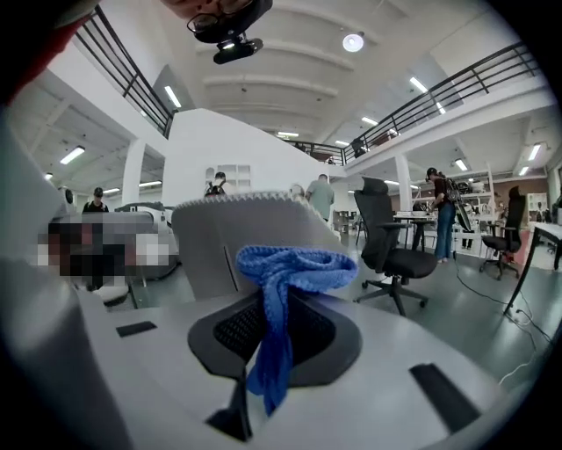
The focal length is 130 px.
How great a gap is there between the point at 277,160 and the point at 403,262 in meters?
2.785

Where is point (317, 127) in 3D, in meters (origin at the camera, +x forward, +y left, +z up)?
(5.581, -1.743, 4.748)

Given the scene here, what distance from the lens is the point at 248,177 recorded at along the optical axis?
256.1cm

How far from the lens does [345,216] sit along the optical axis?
548.0cm

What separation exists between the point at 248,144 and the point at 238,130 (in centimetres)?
43.9

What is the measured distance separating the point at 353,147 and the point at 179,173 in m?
5.367

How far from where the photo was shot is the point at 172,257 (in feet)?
5.526

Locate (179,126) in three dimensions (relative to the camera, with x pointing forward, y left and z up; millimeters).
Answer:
(2256, 2433, 2313)

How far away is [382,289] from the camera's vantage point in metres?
0.897

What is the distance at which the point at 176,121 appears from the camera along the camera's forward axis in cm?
223.9

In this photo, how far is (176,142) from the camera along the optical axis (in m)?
2.254

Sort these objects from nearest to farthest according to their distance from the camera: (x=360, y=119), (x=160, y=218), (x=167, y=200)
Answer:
1. (x=160, y=218)
2. (x=167, y=200)
3. (x=360, y=119)

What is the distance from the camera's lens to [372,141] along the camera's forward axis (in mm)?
3315

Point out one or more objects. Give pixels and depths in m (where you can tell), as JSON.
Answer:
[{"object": "cloth", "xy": [294, 269]}, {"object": "black office chair", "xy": [396, 256], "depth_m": 0.818}]

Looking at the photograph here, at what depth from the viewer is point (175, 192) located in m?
2.263

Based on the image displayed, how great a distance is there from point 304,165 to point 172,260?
3.193m

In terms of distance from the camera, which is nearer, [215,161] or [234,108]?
[215,161]

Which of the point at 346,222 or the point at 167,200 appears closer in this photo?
the point at 167,200
